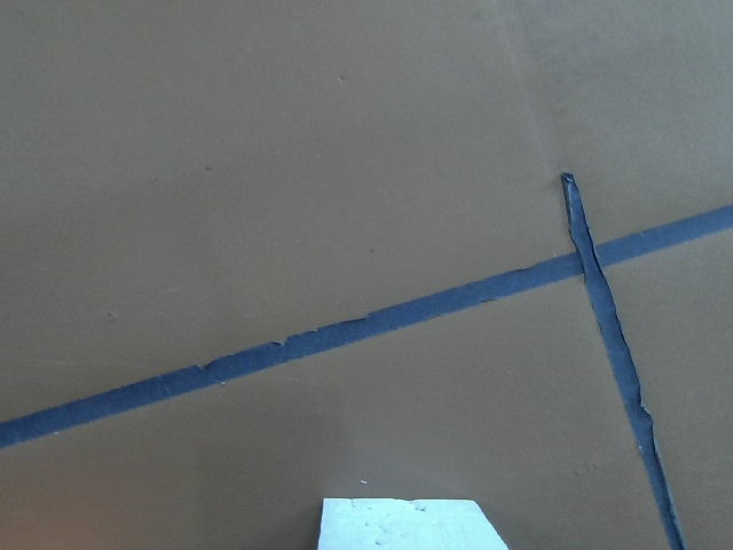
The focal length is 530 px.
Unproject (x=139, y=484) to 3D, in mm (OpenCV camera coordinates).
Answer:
(-89, 81, 208)

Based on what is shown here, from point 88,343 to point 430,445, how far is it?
0.143 meters

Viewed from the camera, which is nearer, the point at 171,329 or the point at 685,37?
the point at 171,329

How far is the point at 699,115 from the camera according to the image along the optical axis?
23.6 cm

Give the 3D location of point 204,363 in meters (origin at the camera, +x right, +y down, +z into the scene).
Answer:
(-0.065, 0.034, 0.214)

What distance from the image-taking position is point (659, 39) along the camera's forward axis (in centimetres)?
23.7

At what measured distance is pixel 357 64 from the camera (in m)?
0.228

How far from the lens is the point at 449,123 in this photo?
228 millimetres

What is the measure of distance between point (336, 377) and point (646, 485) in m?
0.136

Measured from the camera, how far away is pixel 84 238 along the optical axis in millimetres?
215

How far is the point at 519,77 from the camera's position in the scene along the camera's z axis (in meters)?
0.232

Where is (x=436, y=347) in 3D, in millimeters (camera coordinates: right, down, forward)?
(29, 29, 220)

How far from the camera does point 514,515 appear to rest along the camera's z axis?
216 mm

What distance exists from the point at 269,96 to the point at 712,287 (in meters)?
0.207

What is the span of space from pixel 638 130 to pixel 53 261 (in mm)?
253

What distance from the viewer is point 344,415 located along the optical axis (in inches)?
8.49

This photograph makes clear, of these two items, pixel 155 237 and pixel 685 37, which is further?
pixel 685 37

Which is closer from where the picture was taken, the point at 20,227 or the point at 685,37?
the point at 20,227

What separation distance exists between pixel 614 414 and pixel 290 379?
135mm

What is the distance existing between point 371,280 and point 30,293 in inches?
5.38

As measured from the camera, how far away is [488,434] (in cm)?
21.8
